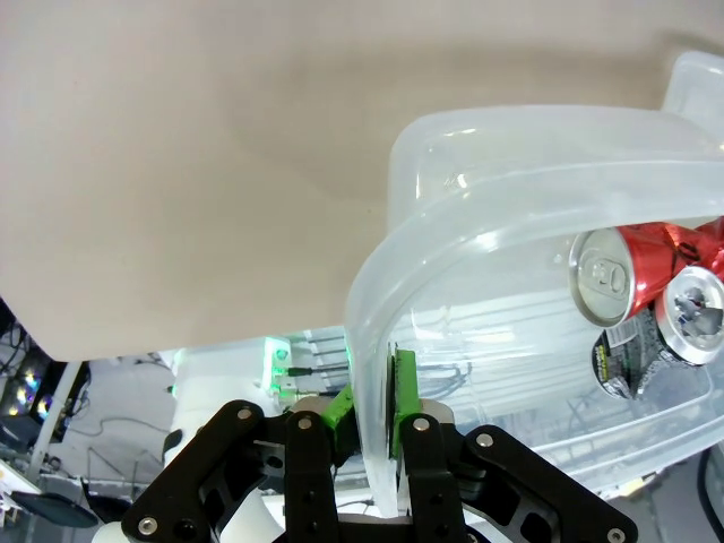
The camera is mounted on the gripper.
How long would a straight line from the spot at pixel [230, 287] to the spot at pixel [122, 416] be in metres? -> The distance separating the spot at pixel [230, 287] and the spot at pixel [122, 416] is roughly 2.329 metres.
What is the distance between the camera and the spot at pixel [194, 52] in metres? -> The distance between the lens and the spot at pixel [194, 52] is 0.216 metres.
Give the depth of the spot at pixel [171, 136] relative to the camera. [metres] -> The camera's distance to the spot at pixel [171, 136] comes out to 0.250 metres.
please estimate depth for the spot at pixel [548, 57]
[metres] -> The range from the camera to the spot at pixel [548, 57] is 0.228 metres.
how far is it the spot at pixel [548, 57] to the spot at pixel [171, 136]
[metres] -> Measured point to point, the spot at pixel [548, 57] and the spot at pixel [171, 136] are 0.262 metres apart.
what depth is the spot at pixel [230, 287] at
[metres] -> In camera coordinates, the spot at pixel [230, 287] has a depth of 0.341 metres.
